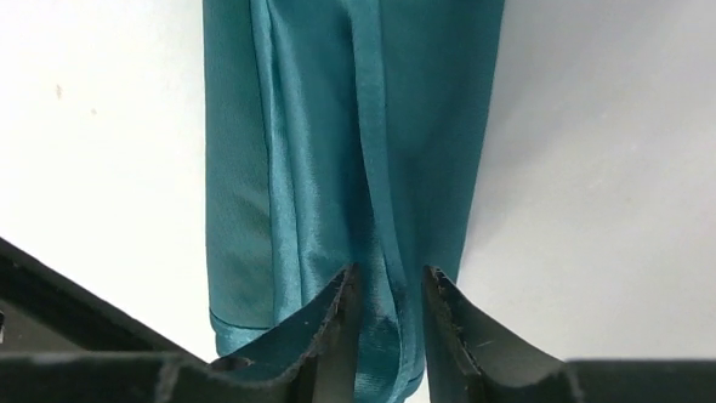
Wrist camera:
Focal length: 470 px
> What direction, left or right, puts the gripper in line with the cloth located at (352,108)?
From what I can see, left.
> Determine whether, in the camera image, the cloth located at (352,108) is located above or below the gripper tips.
In the camera image, the cloth located at (352,108) is above the gripper tips.
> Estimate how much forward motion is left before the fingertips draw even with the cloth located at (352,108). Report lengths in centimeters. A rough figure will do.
Around 4 cm forward.
